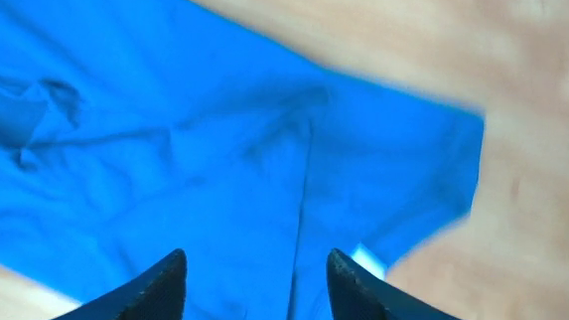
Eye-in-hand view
1. camera to the cloth seen at 128,127 distance pls
9.6 inches.
2. sideways move needed to align with the cloth seen at 128,127?
Left by 3.2 inches.
